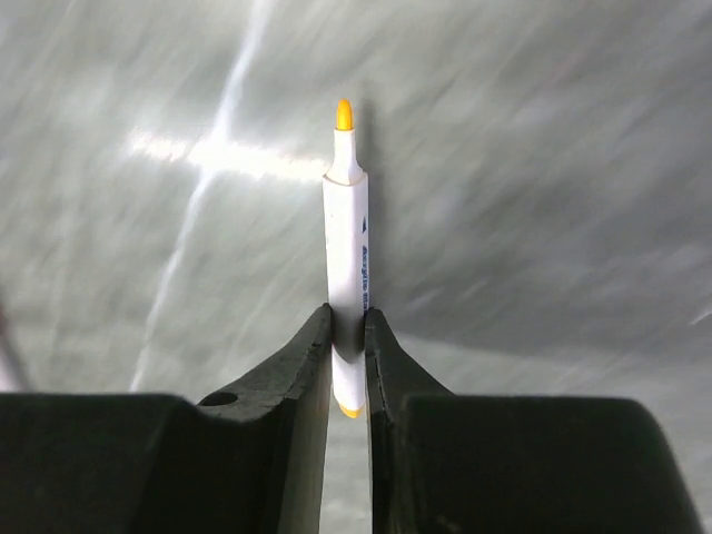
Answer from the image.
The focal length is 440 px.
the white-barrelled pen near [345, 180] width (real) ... 12 mm
